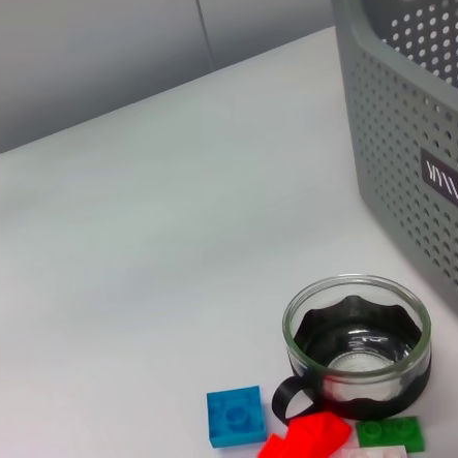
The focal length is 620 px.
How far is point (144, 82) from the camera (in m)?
0.792
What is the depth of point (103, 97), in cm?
79.5
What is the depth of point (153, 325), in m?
0.449
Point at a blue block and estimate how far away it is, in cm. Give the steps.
Position in the image: (235, 414)
Edge pixels: (208, 421), (263, 413)
Size in the image = √((263 − 208)² + (421 − 413)²) = 56 px
Real size ≈ 3.1 cm
Distance from the camera = focal length × real size / size in the image = 620 × 3.1 / 56 = 34.3 cm
